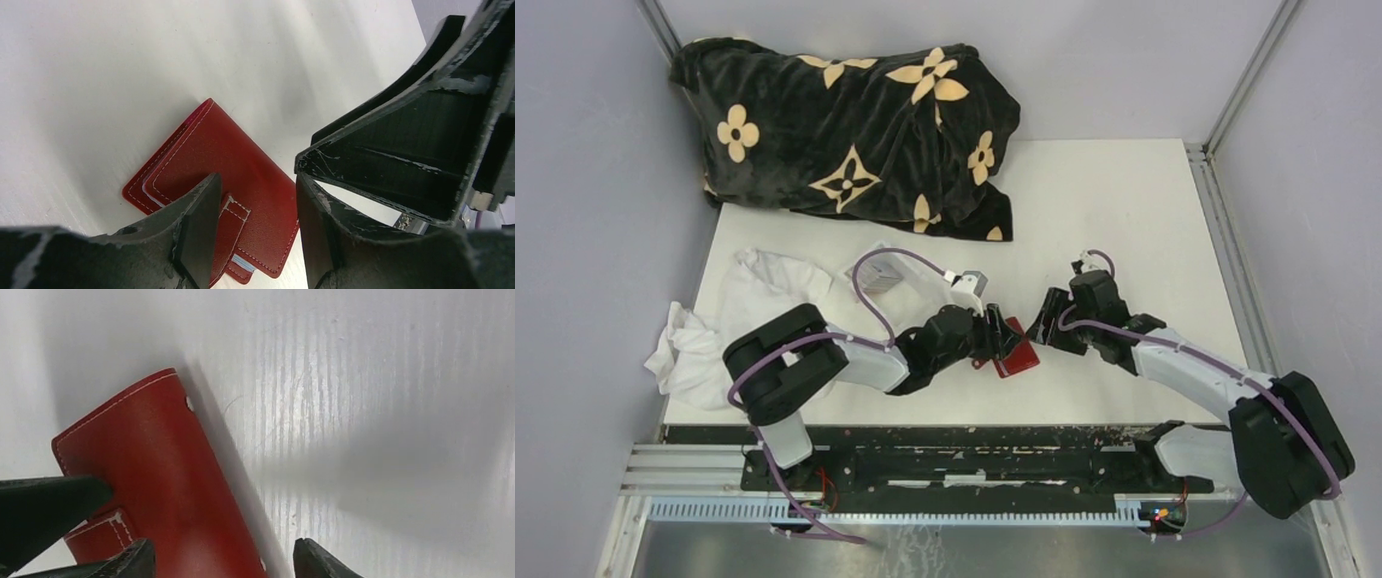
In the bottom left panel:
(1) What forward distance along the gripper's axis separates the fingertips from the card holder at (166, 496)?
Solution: ~3.1 cm
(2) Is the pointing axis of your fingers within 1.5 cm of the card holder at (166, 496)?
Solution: No
